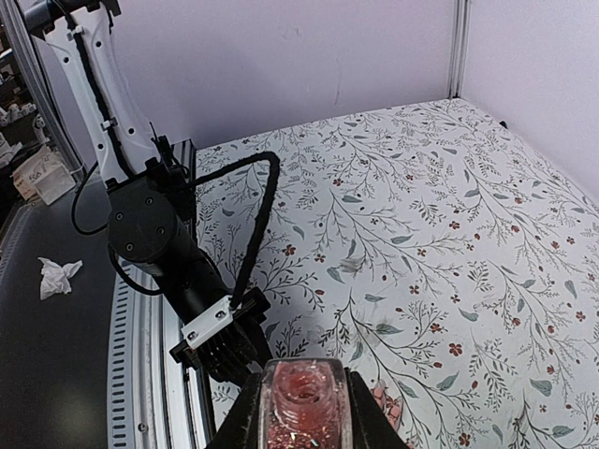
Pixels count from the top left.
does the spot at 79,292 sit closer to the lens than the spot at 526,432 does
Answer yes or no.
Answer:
no
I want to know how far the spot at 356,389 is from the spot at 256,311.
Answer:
212 millimeters
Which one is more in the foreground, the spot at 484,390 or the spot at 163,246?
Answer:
the spot at 163,246
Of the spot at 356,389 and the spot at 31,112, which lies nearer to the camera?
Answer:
the spot at 356,389
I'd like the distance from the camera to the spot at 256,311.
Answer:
275 millimeters
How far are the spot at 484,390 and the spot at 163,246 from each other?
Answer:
344 millimeters
